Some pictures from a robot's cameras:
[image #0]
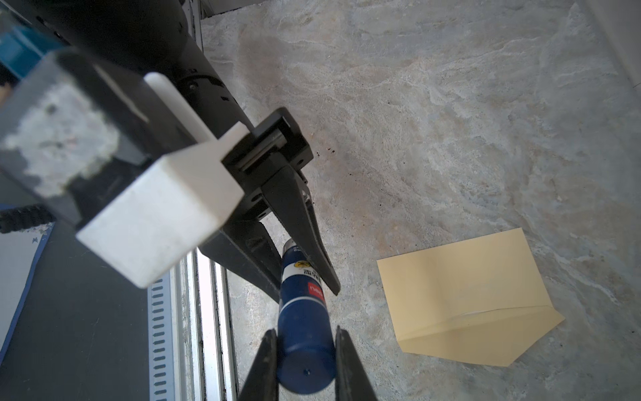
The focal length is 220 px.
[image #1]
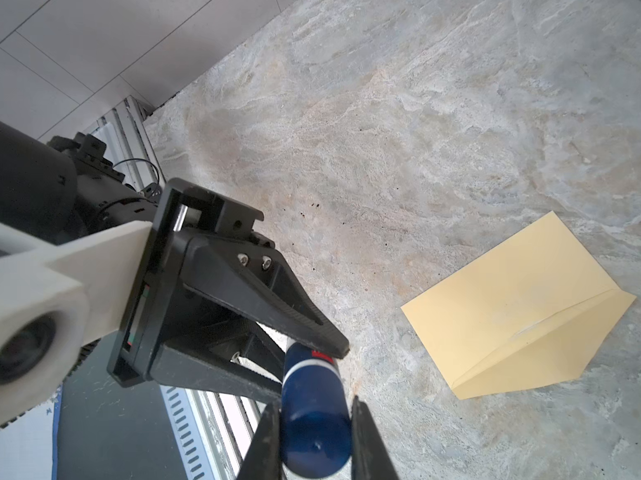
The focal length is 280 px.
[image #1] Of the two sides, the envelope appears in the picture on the right.
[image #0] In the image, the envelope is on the right.
